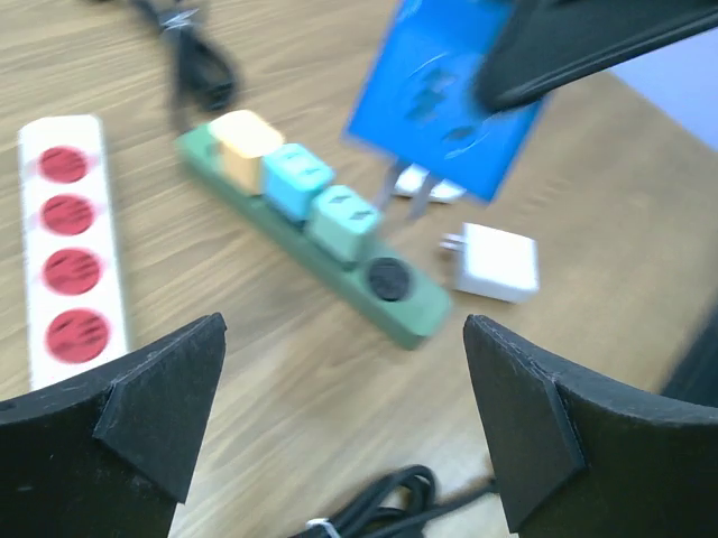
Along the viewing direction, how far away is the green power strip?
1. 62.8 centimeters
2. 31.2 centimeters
2. 31.2 centimeters
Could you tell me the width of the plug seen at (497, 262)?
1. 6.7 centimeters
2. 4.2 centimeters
1. 6.7 centimeters
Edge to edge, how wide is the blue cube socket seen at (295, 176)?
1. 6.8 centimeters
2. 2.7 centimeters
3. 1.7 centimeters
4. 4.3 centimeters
4. 4.3 centimeters
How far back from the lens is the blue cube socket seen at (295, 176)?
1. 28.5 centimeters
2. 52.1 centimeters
1. 28.5 centimeters
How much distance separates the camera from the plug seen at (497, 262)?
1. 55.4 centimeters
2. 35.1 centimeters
2. 35.1 centimeters
